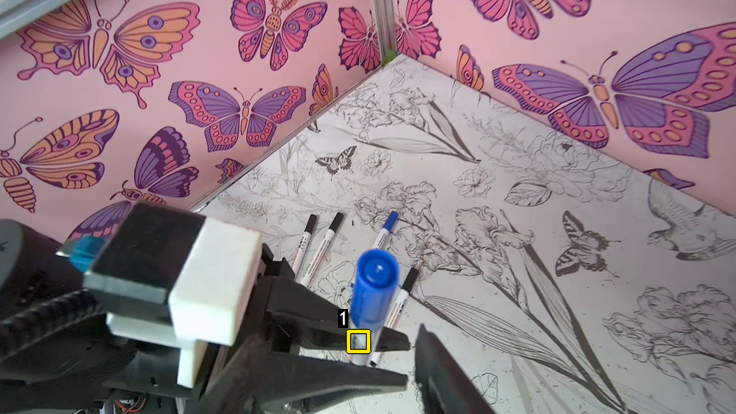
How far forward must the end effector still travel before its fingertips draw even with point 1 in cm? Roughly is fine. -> Approximately 2cm.
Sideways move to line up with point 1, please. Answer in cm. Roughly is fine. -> Right: 1cm.
